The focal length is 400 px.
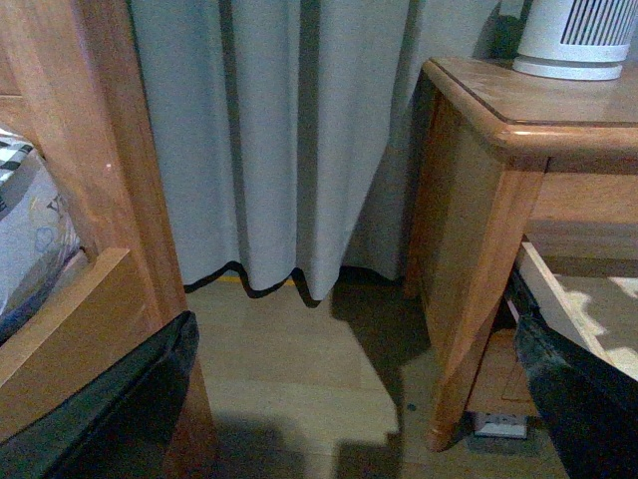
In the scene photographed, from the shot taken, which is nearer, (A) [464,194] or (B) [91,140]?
(B) [91,140]

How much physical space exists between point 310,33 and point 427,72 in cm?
19.2

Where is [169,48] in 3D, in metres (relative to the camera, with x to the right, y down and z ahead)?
(-0.230, -0.305, 0.612)

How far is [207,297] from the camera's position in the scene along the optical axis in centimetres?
89.7

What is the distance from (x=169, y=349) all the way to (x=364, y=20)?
0.65m

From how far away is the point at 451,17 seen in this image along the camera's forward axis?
2.050 ft

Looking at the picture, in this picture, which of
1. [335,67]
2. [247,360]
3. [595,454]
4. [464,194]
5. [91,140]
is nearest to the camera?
[595,454]

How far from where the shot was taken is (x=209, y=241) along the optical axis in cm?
85.9

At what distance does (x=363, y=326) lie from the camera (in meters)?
0.83

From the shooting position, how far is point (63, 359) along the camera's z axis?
27.3 centimetres

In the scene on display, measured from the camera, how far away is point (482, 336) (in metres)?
0.46

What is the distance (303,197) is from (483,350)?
451 mm

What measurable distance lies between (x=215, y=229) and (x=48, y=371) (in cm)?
60.1

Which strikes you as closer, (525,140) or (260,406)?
(525,140)

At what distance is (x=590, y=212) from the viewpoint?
1.203 ft

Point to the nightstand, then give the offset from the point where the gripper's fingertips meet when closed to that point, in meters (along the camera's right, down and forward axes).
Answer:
(478, 201), offset (0.158, -0.068, 0.315)

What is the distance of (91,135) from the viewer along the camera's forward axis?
297mm

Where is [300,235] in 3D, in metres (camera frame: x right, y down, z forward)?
(-0.039, -0.022, 0.853)
